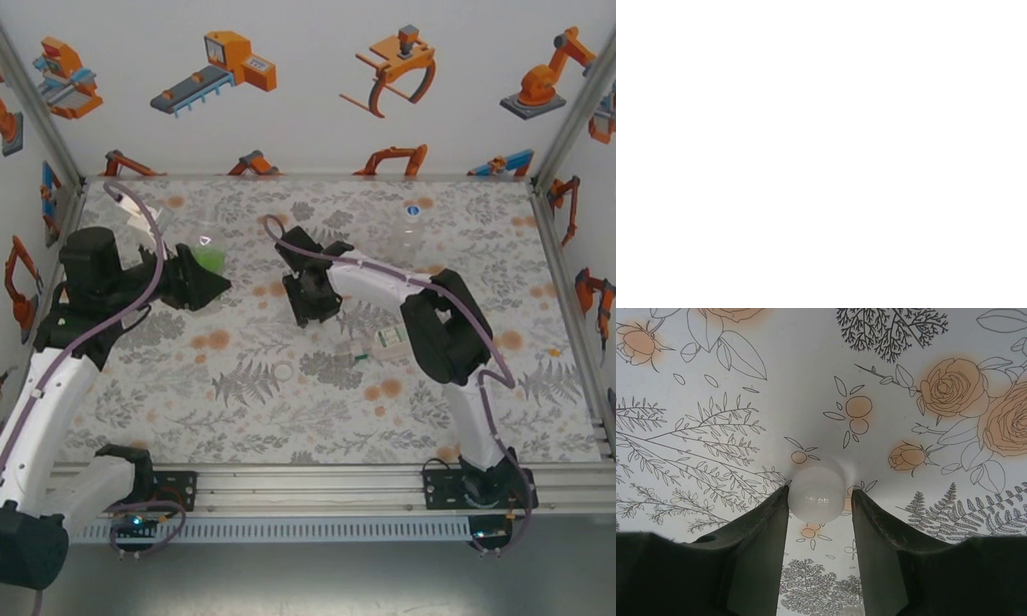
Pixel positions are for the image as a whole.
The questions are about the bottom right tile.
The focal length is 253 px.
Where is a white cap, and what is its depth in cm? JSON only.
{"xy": [816, 494], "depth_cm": 13.5}
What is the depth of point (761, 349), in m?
0.111
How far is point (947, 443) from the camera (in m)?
0.130
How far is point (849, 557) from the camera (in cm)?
18.0
